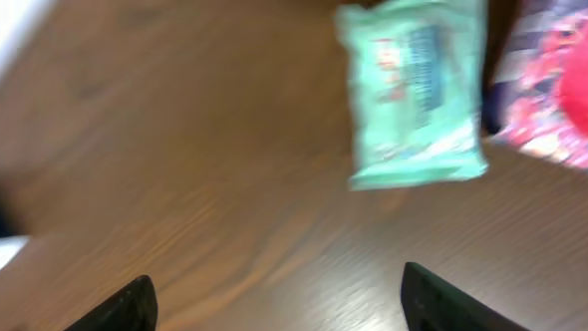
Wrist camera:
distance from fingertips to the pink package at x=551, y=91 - 16.7 centimeters
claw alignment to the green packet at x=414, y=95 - 9.1 centimeters right and 3.4 centimeters up
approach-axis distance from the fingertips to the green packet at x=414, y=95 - 13.6 centimeters
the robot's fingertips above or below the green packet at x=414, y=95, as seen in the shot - below
